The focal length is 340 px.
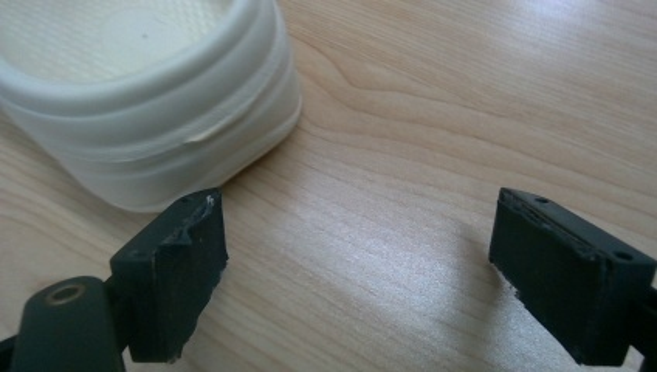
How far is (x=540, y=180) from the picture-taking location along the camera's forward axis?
4.87 inches

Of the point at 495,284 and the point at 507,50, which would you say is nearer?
the point at 495,284

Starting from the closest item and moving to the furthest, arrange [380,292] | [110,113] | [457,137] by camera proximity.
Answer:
1. [110,113]
2. [380,292]
3. [457,137]

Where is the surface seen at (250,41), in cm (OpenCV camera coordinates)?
(-2.2, -4.1, 9.4)

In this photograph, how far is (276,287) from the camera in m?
0.11

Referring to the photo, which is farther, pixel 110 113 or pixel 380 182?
pixel 380 182

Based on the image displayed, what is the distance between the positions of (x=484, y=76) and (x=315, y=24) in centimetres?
8.0

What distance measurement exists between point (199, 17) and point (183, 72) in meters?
0.04

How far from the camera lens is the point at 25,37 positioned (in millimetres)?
108

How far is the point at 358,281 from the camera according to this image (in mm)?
111

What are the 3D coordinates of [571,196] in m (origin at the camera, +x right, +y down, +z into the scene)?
(0.089, 0.003, 0.121)

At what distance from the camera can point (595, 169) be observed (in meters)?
0.12

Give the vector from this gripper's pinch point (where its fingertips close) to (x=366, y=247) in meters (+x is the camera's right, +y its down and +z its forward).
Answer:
(0.005, 0.013, 0.003)

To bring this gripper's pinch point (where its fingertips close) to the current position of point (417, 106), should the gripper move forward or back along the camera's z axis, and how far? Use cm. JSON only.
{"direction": "forward", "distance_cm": 2.5}

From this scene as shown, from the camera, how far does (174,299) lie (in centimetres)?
6.7

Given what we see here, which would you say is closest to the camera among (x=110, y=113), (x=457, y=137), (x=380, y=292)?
(x=110, y=113)

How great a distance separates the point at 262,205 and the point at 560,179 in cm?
11.0

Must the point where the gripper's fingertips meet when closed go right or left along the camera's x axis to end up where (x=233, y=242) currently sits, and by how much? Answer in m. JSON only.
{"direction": "left", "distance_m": 0.042}

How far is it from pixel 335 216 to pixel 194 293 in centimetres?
5.8

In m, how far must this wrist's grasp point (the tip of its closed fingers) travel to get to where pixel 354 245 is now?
0.01

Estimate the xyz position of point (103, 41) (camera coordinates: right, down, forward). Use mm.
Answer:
(-73, -47, 108)

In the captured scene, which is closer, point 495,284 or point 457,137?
point 495,284

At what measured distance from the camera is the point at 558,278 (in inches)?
2.74

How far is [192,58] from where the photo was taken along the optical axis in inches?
3.39

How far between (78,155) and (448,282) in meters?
0.12

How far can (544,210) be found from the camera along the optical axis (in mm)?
77

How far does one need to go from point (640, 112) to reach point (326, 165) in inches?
5.02
